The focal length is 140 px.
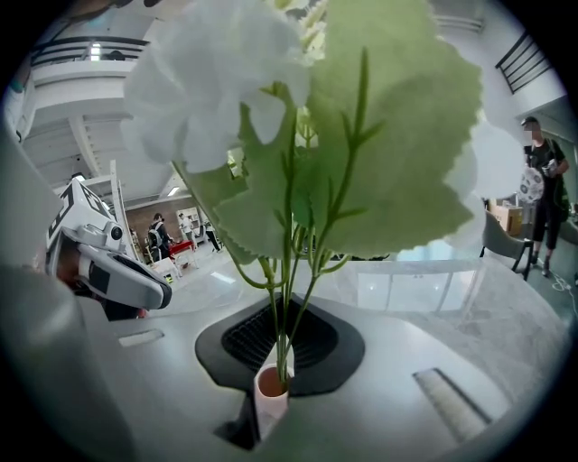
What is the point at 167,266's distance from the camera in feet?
5.01

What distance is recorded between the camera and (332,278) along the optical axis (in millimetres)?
396

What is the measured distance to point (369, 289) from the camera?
12.11 inches

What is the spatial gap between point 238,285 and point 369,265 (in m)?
0.46

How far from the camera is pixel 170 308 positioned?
350mm

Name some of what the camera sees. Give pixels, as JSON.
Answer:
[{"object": "vase", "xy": [268, 396]}, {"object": "flowers", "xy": [307, 136]}]

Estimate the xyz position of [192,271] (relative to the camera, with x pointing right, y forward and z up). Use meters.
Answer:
(-2.433, 3.067, -1.114)

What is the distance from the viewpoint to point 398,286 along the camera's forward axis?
28.0 cm

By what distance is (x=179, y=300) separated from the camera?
39.0 centimetres

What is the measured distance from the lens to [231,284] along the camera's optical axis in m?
0.47

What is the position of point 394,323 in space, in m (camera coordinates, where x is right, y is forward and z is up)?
(0.206, 0.191, -0.183)

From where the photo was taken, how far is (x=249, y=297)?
0.38 meters
